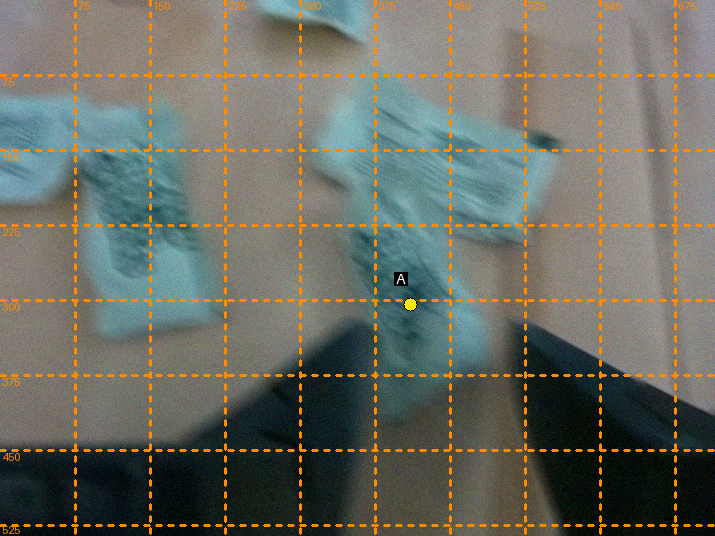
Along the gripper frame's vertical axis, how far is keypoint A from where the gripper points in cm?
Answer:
0.9 cm up.
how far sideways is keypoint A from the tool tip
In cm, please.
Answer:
0.9 cm left.
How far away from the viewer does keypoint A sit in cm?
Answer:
About 11.0 cm.
